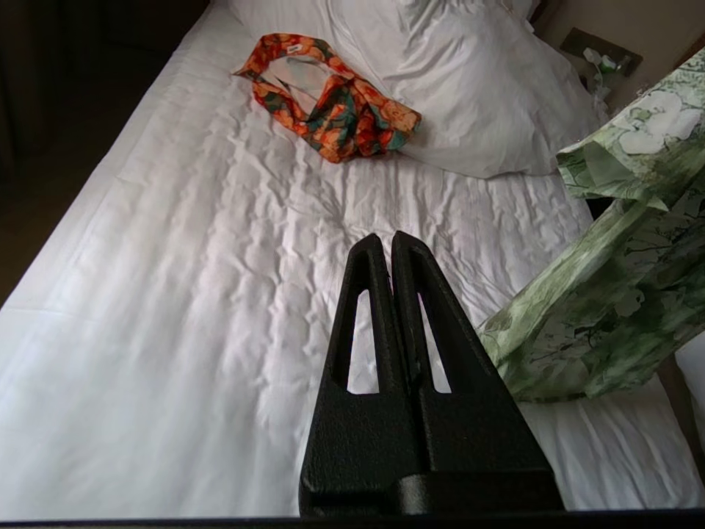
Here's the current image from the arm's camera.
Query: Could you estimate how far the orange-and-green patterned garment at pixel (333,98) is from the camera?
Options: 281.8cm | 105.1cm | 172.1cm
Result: 105.1cm
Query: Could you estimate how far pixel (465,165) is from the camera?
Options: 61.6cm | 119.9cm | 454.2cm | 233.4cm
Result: 119.9cm
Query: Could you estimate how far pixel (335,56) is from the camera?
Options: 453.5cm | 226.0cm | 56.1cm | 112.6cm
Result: 112.6cm
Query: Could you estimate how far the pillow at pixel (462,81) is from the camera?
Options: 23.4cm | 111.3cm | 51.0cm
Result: 111.3cm
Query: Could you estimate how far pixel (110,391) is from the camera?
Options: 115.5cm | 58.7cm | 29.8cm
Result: 58.7cm
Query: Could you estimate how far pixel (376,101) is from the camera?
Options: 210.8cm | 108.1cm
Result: 108.1cm
